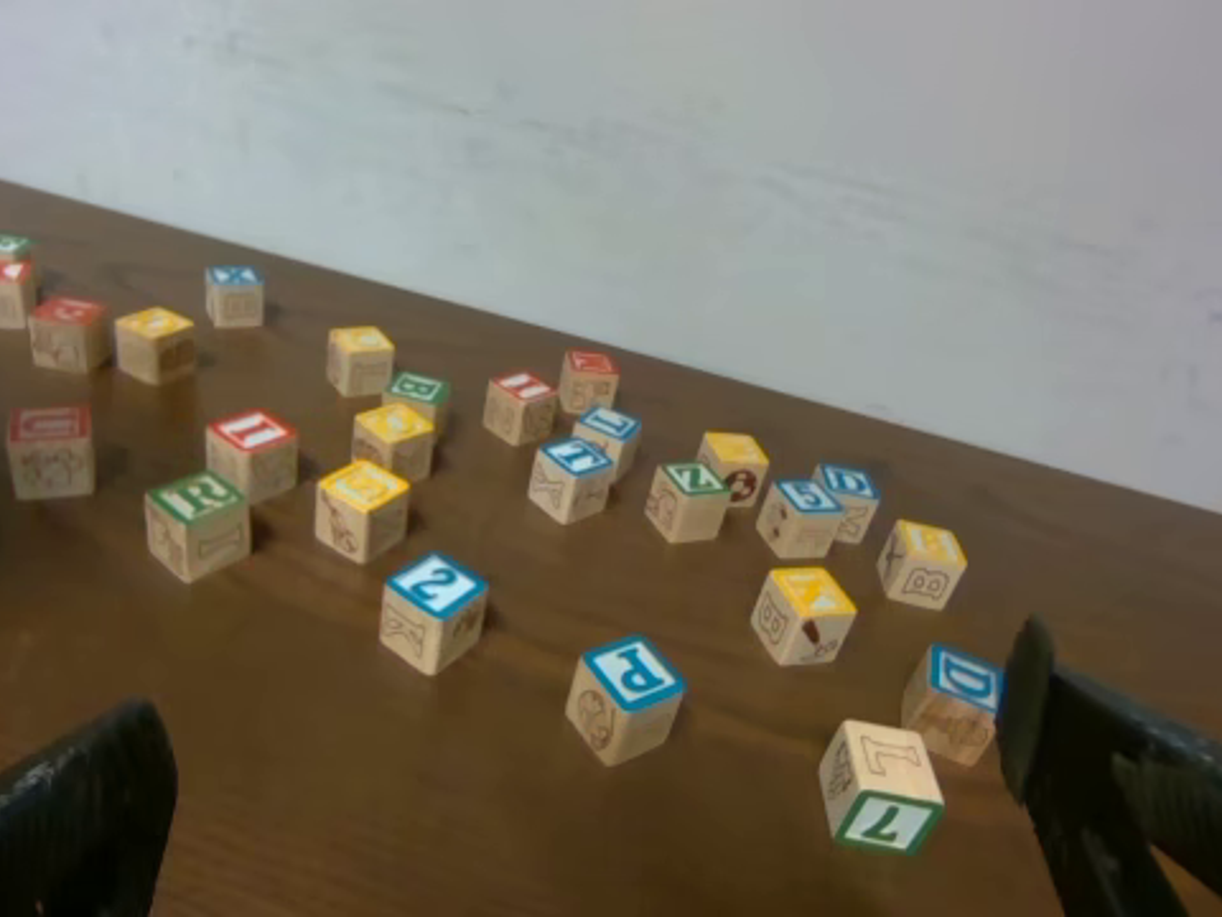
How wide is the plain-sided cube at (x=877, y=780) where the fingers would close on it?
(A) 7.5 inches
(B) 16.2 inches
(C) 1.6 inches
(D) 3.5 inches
C
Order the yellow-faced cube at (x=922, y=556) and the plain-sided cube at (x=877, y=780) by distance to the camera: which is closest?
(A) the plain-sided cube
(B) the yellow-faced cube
A
